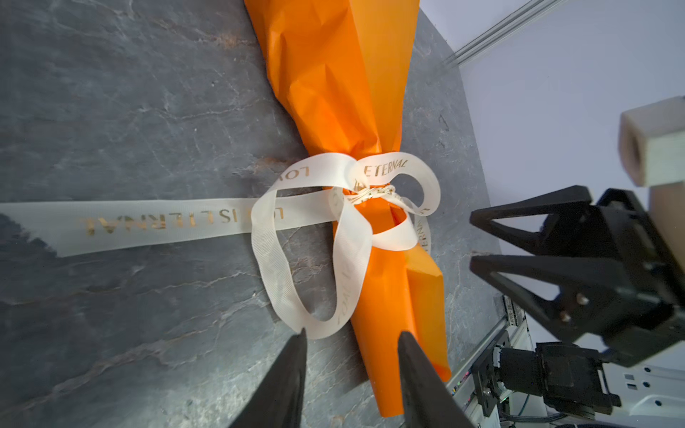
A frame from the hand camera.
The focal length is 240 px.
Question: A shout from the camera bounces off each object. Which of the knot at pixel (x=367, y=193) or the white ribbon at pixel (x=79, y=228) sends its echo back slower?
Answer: the knot

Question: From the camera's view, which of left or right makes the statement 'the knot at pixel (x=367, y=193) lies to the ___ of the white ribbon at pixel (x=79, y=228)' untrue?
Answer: left

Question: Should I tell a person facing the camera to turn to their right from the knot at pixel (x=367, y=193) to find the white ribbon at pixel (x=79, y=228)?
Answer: yes

